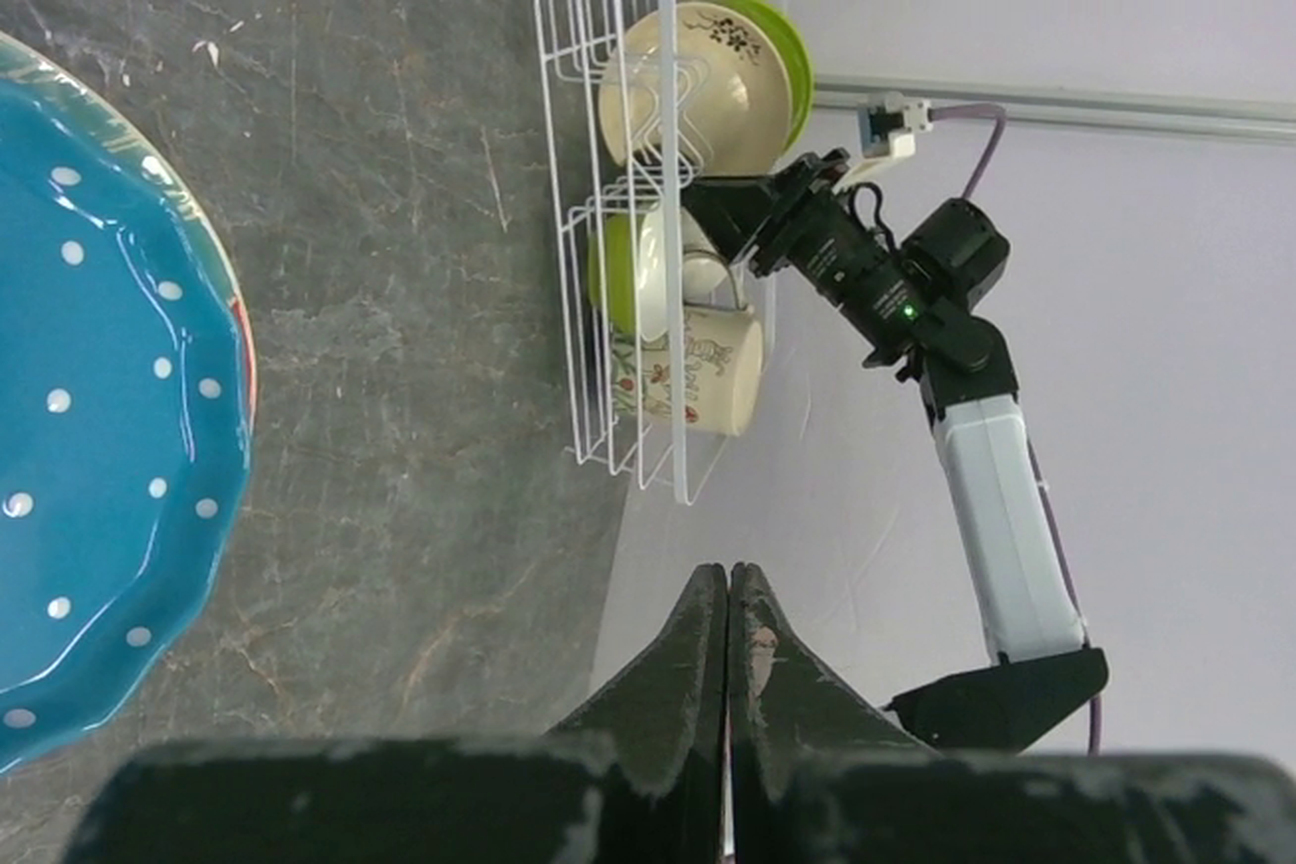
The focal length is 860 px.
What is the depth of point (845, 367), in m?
0.91
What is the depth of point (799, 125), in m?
0.71
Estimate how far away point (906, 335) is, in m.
0.61
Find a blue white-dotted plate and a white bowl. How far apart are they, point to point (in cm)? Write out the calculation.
Blue white-dotted plate: at (62, 331), depth ≈ 26.5 cm
White bowl: at (734, 78), depth ≈ 66.8 cm
Gap in the image plane ≈ 33.9 cm
Depth gap = 66.8 − 26.5 = 40.3 cm
Distance = √(gap in the image plane² + depth gap²) = √(33.9² + 40.3²) = 52.7 cm
